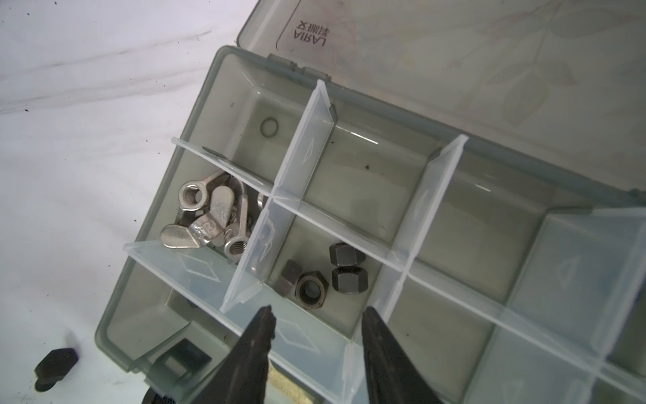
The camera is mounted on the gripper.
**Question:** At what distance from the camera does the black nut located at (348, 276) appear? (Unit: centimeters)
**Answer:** 13.9

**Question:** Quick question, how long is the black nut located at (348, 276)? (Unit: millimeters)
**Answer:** 23

